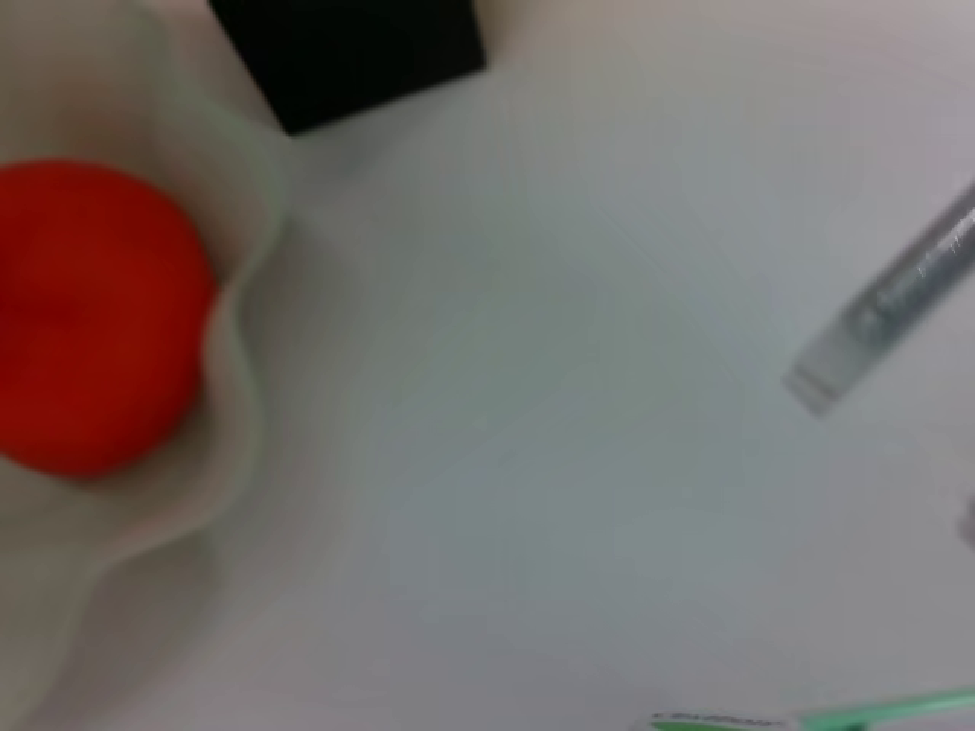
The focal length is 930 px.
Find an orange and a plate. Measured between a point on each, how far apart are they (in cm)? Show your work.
Orange: pixel (92, 314), depth ≈ 23.6 cm
Plate: pixel (229, 410), depth ≈ 25.1 cm
Difference in the image plane ≈ 3.9 cm
Depth difference = 25.1 - 23.6 = 1.5 cm
Distance = sqrt(difference in the image plane^2 + depth difference^2) = sqrt(3.9^2 + 1.5^2) = 4.2 cm
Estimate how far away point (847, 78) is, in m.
0.292
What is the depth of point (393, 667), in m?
0.250
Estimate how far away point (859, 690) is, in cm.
23.1
